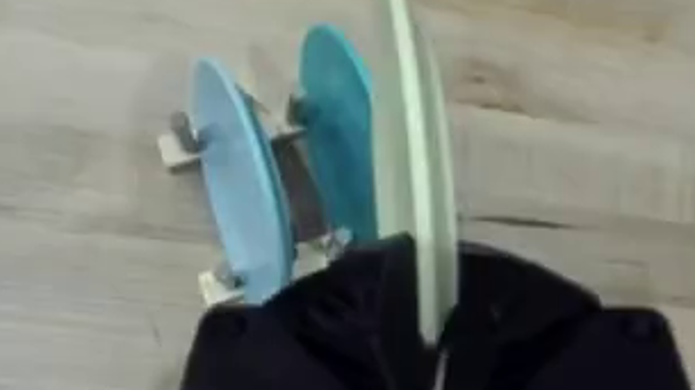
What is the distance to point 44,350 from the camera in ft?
1.306

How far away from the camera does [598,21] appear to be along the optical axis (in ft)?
1.483

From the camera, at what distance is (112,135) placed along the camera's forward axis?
1.364 ft

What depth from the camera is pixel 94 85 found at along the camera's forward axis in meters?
0.418

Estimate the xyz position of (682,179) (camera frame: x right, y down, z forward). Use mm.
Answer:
(184, -9, 444)

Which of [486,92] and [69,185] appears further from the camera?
[486,92]

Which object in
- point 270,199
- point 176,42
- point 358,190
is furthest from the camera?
point 176,42

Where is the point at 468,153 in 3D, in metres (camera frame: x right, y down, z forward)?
(0.064, -0.021, 0.433)

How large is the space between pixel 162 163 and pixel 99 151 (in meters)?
0.030

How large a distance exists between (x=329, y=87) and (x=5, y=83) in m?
0.163

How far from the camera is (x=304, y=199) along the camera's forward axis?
0.420 metres

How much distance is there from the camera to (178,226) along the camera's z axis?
16.23 inches

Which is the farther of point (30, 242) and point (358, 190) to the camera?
point (30, 242)

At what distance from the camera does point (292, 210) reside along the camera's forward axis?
41.8 centimetres

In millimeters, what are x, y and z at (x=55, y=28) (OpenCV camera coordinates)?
(-140, -81, 420)

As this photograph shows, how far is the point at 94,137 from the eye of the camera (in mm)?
415

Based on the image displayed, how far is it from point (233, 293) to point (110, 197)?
0.252 ft

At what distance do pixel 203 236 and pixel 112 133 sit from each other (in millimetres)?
66

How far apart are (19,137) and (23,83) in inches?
1.05

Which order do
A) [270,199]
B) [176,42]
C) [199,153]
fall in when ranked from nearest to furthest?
[270,199], [199,153], [176,42]

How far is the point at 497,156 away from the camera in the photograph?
435 millimetres

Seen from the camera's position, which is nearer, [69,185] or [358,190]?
[358,190]

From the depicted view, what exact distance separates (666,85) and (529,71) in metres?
0.080
